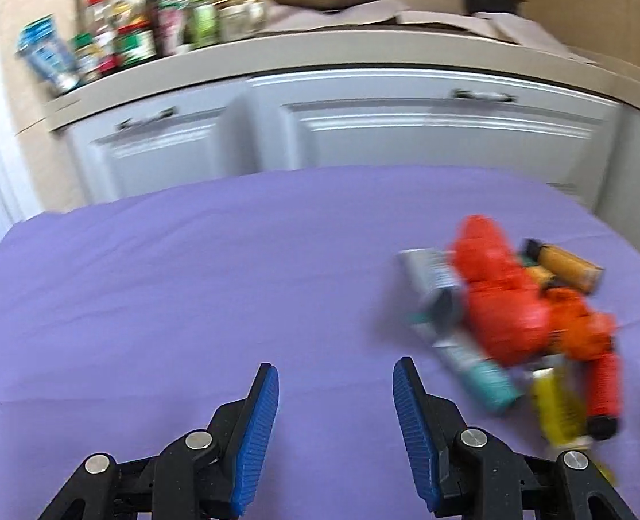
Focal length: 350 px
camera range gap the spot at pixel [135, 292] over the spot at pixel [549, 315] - 9.3 centimeters
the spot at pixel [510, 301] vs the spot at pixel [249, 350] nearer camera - The spot at pixel [510, 301]
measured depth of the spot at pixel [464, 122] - 55.5 centimeters
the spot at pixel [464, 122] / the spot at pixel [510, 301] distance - 49.2 centimeters
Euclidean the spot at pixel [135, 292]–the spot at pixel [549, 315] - 29.4 centimeters
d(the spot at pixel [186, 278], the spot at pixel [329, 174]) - 20.4 centimeters
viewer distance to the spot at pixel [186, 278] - 26.7 centimeters
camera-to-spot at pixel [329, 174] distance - 39.4 centimeters
